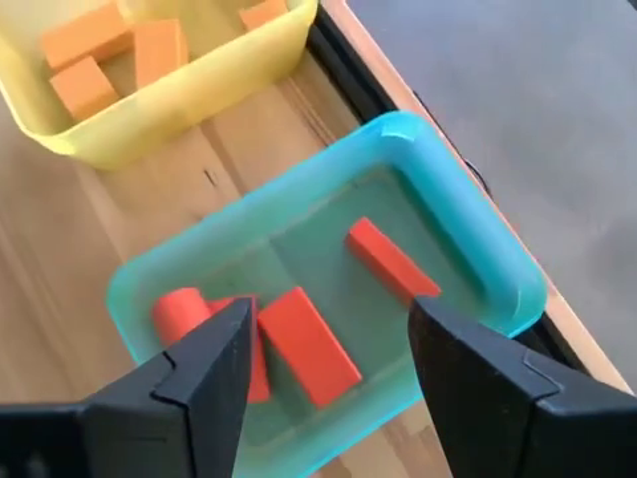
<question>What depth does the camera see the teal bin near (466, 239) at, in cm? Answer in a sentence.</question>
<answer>The camera is separated from the teal bin near (466, 239) by 25.7 cm.</answer>
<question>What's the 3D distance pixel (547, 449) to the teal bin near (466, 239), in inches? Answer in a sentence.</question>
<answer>Measured in 3D, the distance from pixel (547, 449) to the teal bin near (466, 239) is 8.2 in.</answer>
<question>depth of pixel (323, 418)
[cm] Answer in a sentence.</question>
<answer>The camera is separated from pixel (323, 418) by 25.7 cm.</answer>
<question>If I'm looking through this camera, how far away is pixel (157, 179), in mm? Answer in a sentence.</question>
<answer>The camera is separated from pixel (157, 179) by 287 mm.</answer>
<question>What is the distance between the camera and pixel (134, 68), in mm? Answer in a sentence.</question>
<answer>The camera is separated from pixel (134, 68) by 302 mm.</answer>
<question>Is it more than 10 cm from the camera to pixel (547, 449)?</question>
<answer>No.</answer>
